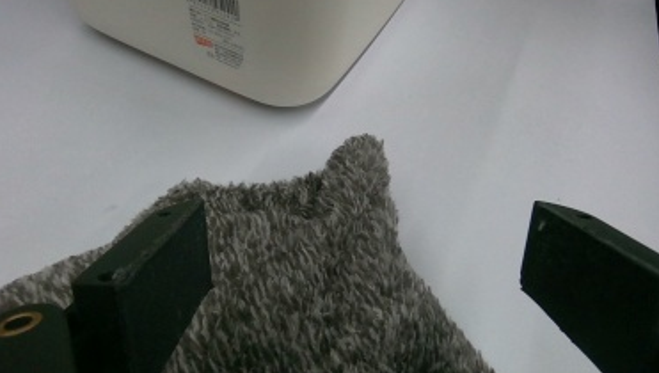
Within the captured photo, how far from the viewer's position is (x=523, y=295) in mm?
166

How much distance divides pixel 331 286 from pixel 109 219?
110 mm

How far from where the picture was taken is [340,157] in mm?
153

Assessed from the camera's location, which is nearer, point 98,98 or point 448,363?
point 448,363

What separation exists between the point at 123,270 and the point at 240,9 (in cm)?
13.3

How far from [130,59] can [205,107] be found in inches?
2.31

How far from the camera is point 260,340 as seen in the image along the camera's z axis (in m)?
0.10

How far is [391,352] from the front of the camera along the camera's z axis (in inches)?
4.14

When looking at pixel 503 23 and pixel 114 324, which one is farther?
pixel 503 23

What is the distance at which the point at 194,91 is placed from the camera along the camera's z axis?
0.21m

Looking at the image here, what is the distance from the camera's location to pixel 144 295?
0.207ft

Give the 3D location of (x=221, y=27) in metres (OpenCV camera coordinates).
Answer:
(-0.048, -0.071, 0.173)

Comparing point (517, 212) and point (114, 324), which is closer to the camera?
point (114, 324)

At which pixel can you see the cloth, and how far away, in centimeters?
(311, 281), 11.0 centimeters

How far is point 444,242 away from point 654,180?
143 millimetres

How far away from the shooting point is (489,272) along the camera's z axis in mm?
171

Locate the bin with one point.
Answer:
(249, 25)

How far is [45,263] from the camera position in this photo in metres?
0.15

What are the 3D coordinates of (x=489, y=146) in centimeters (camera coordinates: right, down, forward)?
(9.1, -2.3, 21.8)
